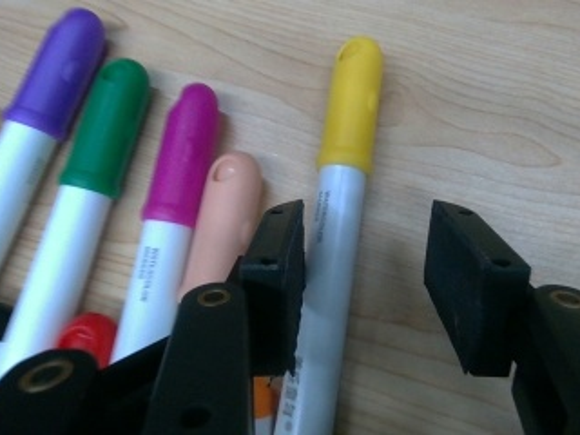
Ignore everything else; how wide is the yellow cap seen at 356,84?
0.014m or so.
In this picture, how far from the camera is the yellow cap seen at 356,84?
Its depth is about 0.120m.
